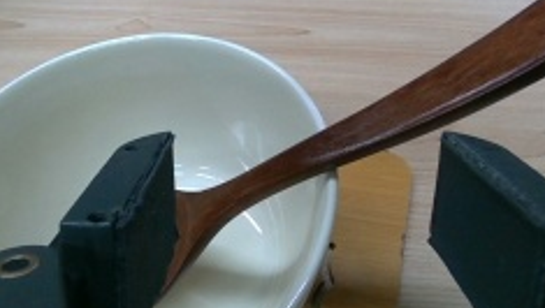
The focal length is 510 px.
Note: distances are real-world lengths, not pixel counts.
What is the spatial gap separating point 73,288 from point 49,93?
116 mm

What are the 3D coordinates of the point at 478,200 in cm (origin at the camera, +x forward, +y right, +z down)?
(8.6, 3.5, 0.8)

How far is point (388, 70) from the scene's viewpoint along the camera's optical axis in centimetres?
24.4

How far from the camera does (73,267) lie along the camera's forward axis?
7.1 centimetres

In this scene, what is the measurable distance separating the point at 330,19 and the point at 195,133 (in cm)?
12.2

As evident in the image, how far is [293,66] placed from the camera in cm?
25.3

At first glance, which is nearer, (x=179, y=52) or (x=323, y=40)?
(x=179, y=52)

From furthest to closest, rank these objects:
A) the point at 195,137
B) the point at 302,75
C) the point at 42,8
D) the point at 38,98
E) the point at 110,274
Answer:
the point at 42,8, the point at 302,75, the point at 195,137, the point at 38,98, the point at 110,274

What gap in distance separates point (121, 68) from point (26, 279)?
122 mm

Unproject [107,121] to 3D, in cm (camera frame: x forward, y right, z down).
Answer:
(18.5, -6.1, -1.2)

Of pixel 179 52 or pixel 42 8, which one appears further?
pixel 42 8

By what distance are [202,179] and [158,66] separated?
47 mm

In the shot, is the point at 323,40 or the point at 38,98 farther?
the point at 323,40

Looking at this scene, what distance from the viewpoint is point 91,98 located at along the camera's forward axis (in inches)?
6.99

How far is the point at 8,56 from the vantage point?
285mm

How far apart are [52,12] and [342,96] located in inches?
7.60

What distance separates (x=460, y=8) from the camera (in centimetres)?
26.6

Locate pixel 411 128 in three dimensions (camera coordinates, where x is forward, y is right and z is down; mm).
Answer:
(93, 25, -5)

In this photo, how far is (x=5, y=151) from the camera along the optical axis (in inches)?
6.49

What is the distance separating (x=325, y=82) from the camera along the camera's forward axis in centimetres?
24.4

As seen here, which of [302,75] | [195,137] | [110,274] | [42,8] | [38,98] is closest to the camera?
[110,274]

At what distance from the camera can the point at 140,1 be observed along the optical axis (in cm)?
30.3

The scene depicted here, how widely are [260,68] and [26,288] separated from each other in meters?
0.109
